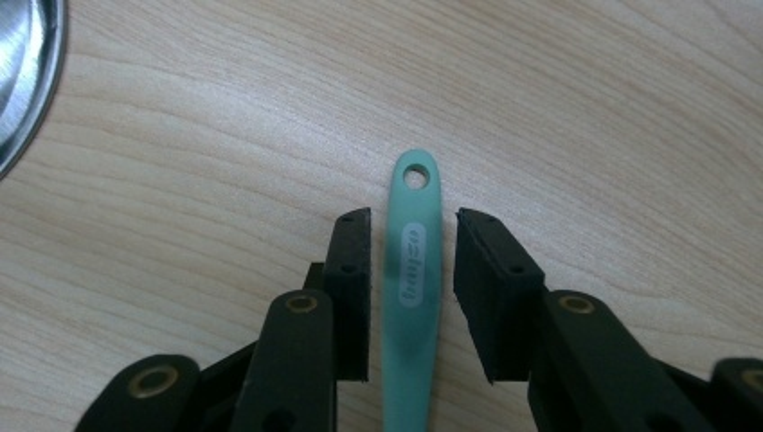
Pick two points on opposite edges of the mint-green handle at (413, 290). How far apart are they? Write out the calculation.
True span ≈ 1.4 cm
Endpoints: (384, 289), (440, 292)
Span in the image = √((440 - 384)² + (292 - 289)²) = 56 px
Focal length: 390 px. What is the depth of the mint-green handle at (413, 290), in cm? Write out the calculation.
Distance from the camera = focal length × true span / span in the image = 390 × 1.4 / 56 = 9.8 cm
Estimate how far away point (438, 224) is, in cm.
9.9
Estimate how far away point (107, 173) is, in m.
0.126
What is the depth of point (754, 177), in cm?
12.3
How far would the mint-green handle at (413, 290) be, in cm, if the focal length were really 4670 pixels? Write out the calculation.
Distance from the camera = focal length × true span / span in the image = 4670 × 1.4 / 56 = 116.8 cm
